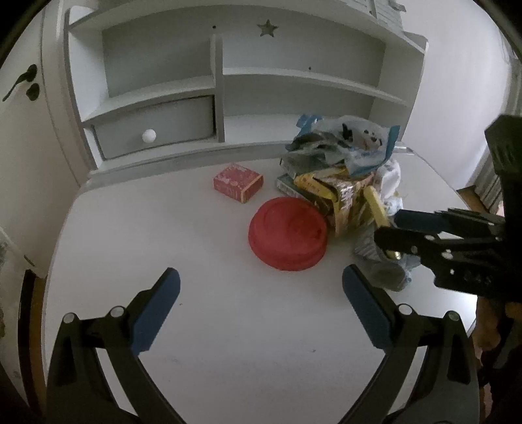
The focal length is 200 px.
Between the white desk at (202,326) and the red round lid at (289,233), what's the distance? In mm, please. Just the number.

116

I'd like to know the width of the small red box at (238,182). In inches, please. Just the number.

2.1

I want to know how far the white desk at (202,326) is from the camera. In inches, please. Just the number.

5.6

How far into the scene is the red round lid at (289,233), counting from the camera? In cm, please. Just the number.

19.0

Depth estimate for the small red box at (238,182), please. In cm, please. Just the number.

23.7

